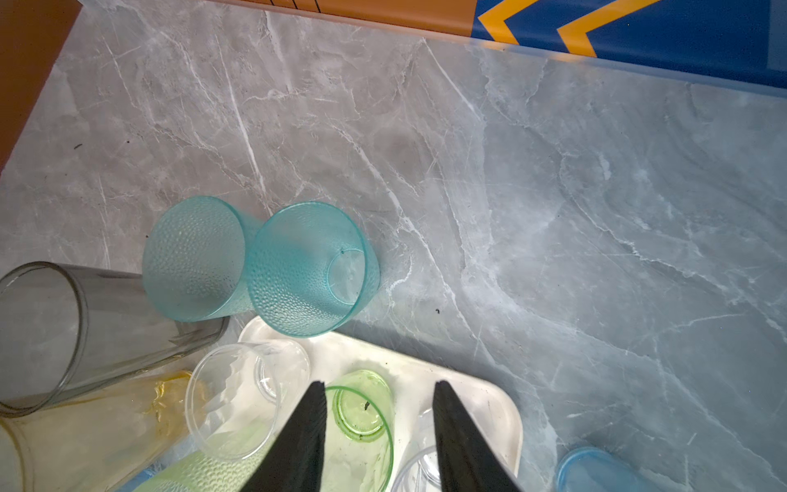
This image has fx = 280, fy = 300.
Say how the jaws should travel, in their own frame, to arrive at the teal tumbler located at [203, 216]. Use inches. Digits only. Use signs: + is left and up and forward.
Answer: (4.9, 0.5, 4.8)
vertical gripper-frame offset to the light blue tumbler located at [591, 470] (inches)? Digits only. Count up as positive.
Answer: -6.7
how far is the light blue tumbler located at [591, 470] off the gripper centerline, left or right (inches)? Digits only. Positive means left.
Answer: -6.7
